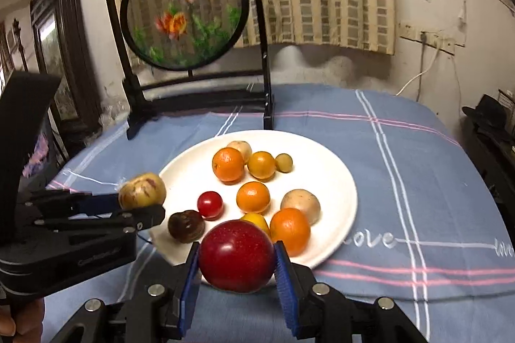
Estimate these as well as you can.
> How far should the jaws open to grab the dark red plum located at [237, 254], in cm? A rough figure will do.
4 cm
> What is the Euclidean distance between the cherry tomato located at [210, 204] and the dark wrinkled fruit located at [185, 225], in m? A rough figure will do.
0.04 m
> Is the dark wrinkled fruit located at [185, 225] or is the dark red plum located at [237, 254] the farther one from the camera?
the dark wrinkled fruit
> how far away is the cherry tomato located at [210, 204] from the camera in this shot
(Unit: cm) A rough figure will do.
25 cm
